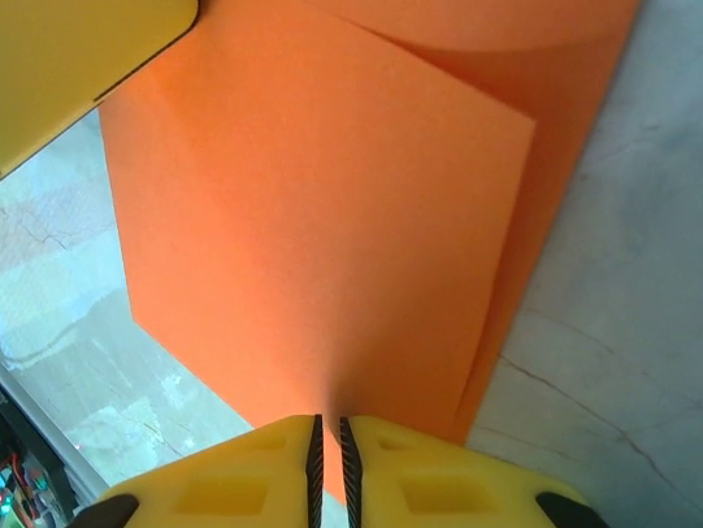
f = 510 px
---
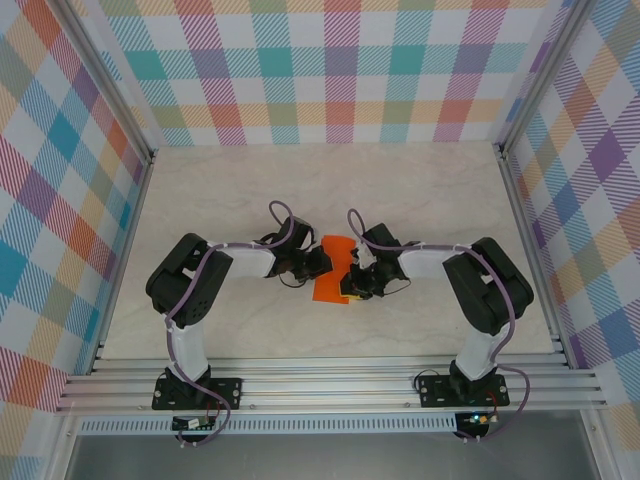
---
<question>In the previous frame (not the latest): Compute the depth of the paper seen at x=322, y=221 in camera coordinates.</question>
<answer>About 7.6 cm.</answer>
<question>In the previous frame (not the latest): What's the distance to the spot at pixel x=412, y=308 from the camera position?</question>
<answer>7.2 cm or so.</answer>
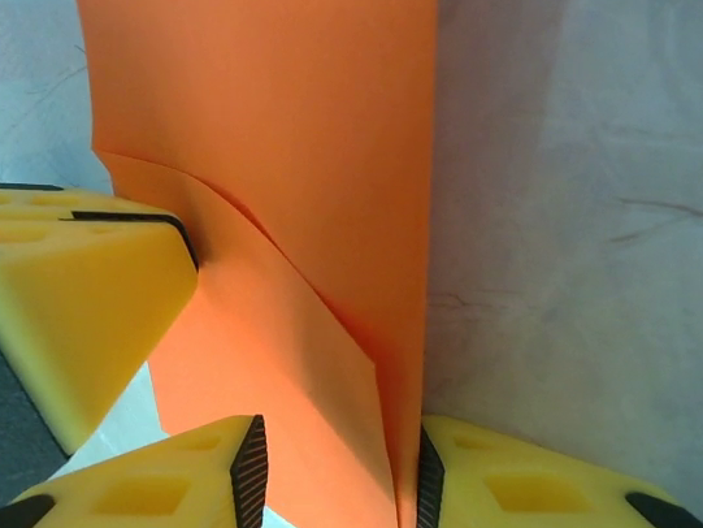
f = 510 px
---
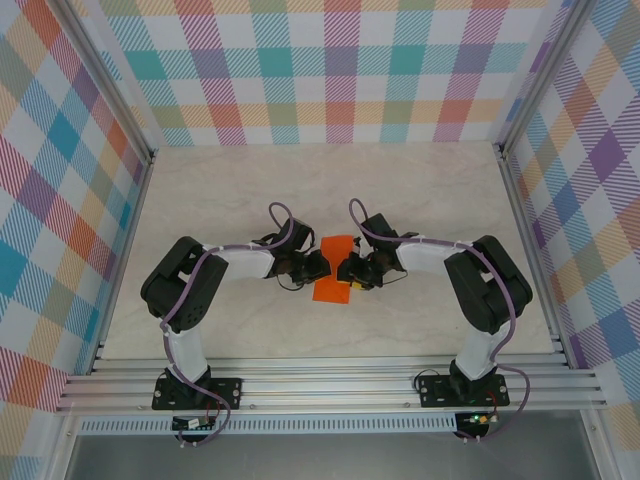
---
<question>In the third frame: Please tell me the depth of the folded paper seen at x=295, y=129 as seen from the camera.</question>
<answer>It's roughly 7.9 cm from the lens.</answer>
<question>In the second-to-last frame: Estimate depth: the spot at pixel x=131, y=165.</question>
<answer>Roughly 11.1 cm.</answer>
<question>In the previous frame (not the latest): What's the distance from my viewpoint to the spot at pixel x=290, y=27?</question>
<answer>Looks like 7.2 cm.</answer>
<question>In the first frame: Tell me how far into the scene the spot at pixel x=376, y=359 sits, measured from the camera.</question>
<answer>Approximately 8.1 cm.</answer>
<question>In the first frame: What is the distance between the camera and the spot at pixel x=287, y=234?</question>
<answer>I'd estimate 8.2 cm.</answer>
